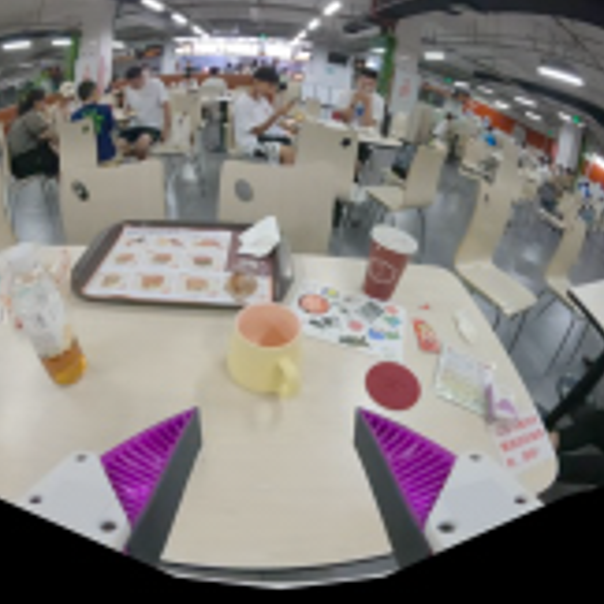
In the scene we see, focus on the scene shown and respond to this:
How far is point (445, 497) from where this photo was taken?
7.7 centimetres

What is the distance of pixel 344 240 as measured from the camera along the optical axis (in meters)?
2.465

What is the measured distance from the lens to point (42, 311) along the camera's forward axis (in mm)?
286

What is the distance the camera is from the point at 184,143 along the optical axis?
2433mm

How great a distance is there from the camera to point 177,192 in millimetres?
2846

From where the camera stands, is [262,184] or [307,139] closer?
[262,184]

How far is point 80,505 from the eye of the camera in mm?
61

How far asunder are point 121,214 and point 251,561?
0.914m

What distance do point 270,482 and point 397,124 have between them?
20.143ft

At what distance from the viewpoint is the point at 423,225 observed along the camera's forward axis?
2.374 meters

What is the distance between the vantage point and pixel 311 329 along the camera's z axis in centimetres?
53.3

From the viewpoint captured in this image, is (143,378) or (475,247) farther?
(475,247)

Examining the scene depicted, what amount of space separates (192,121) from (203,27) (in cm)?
510.5

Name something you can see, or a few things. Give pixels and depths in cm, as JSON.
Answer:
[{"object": "cream table", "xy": [274, 482], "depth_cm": 32.7}, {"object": "red-brown paper cup", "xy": [389, 262], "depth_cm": 56.7}, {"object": "yellow mug", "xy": [266, 348], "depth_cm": 37.2}, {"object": "packet", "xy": [520, 438], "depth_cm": 39.9}, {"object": "small red dish", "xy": [393, 385], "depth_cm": 46.3}, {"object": "decorated plate", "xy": [333, 311], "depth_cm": 58.0}]

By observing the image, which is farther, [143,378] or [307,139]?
[307,139]

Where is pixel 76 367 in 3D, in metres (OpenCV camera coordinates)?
(-0.306, 0.092, 0.361)

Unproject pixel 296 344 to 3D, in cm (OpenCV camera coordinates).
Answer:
(-0.6, 5.1, 38.9)

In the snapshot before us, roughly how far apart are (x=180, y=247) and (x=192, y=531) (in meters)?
0.549
